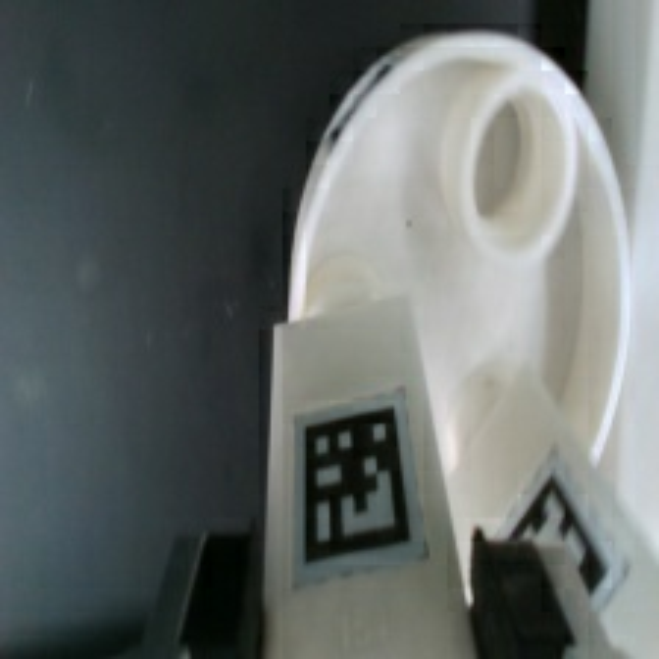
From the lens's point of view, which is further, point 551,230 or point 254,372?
point 254,372

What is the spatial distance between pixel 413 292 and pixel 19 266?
0.423 feet

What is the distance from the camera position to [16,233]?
150 millimetres

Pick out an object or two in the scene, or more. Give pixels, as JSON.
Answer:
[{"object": "round white ring seat", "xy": [486, 177]}]

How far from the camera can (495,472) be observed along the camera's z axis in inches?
5.03

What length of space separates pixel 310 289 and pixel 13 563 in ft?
0.42

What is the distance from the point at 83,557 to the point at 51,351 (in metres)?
0.05

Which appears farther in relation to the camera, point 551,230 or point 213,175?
point 213,175

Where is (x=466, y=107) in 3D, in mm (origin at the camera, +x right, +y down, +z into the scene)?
(38, -36, 136)

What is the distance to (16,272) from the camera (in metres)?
0.15

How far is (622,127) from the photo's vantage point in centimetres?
13.1

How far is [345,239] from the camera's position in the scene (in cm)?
14.7

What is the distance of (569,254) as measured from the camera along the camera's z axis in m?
0.15

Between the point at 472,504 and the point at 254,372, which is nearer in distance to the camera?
the point at 472,504

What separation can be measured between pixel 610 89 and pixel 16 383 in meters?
0.20

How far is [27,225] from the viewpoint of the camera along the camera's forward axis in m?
0.15

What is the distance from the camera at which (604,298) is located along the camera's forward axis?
13.9 cm

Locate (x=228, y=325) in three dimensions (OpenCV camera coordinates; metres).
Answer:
(-0.037, 0.000, 0.161)
